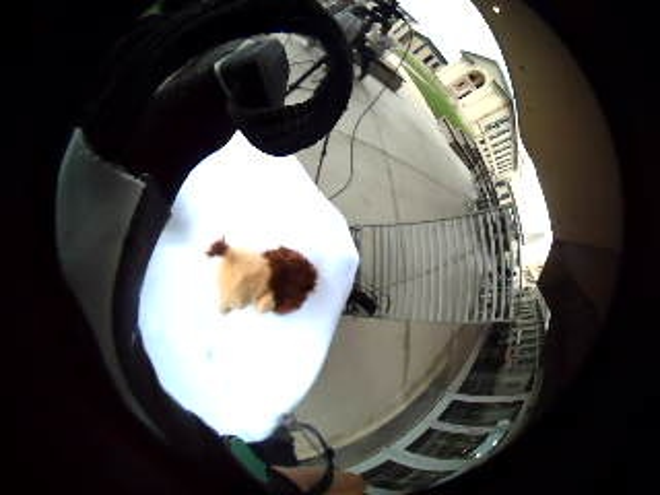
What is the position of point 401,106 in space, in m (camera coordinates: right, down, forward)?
(1.478, -2.961, 2.621)

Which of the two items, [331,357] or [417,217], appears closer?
[331,357]

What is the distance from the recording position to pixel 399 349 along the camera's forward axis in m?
1.486

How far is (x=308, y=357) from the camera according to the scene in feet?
0.749

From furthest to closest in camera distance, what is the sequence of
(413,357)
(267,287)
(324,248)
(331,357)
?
(413,357) → (331,357) → (324,248) → (267,287)

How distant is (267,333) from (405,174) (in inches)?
91.51

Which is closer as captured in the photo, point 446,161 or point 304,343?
point 304,343

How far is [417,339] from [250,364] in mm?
2244

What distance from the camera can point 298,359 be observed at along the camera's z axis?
0.722 feet

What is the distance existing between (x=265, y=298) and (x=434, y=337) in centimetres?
274.1

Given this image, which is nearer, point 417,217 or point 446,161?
point 417,217

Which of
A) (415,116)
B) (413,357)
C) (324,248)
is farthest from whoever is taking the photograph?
(415,116)

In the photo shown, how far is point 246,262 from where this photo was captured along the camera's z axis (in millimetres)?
164

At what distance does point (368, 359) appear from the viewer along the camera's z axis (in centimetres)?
126.6

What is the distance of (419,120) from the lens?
9.635 feet

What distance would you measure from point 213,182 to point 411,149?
2914mm

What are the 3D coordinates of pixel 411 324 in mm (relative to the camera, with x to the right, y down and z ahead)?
(943, 1072, 1647)

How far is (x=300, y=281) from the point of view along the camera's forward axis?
194 millimetres

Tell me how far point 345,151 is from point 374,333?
1857 millimetres

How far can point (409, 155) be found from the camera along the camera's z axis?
7.098ft

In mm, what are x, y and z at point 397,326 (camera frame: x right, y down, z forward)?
(689, 988, 1516)

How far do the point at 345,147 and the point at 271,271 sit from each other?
165.4 cm

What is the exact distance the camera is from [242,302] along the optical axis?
6.09 inches
